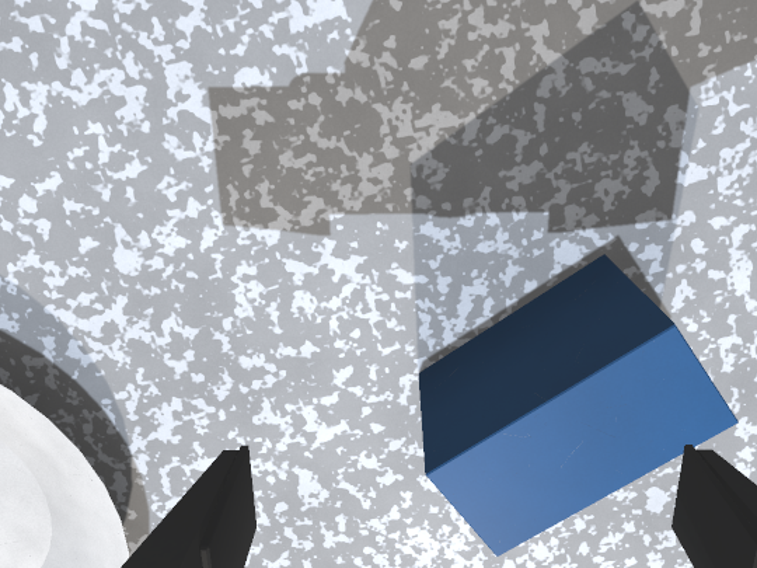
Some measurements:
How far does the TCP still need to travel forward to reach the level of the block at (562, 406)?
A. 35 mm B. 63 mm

B. 63 mm

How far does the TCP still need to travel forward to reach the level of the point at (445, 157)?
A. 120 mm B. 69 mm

A. 120 mm

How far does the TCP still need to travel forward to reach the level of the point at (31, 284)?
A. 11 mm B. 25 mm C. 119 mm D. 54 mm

C. 119 mm

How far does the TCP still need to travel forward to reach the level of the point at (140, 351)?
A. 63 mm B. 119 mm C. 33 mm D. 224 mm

B. 119 mm

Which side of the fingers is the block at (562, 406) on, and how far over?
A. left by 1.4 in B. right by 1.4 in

B. right by 1.4 in

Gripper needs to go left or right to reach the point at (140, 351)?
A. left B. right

A. left

